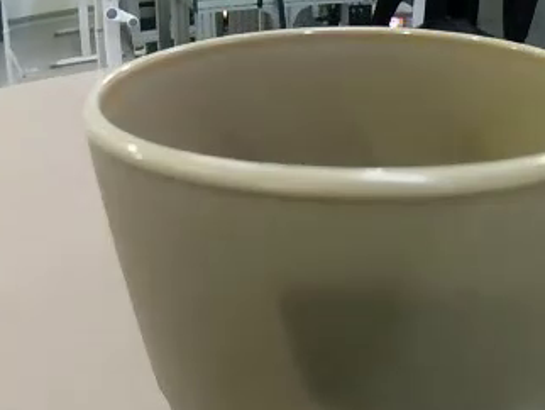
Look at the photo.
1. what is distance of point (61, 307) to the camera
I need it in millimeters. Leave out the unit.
309
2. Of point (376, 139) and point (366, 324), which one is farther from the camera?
point (376, 139)
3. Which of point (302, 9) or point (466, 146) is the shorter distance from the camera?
point (466, 146)
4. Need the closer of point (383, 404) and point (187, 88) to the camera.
point (383, 404)
